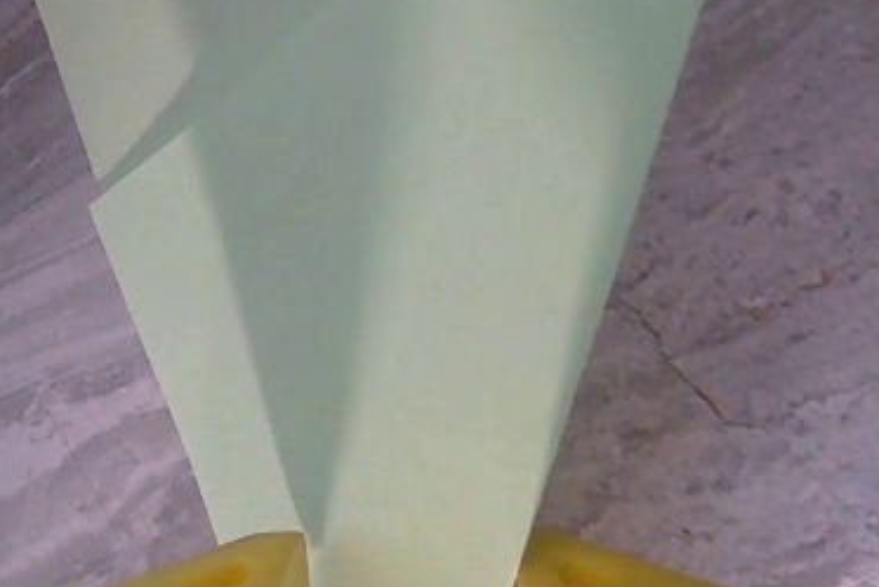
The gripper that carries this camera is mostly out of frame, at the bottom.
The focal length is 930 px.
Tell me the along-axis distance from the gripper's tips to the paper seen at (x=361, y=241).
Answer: Roughly 1.3 inches.
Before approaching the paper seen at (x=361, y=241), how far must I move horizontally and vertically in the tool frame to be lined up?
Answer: 0.2 inches to the left, then 0.9 inches up.
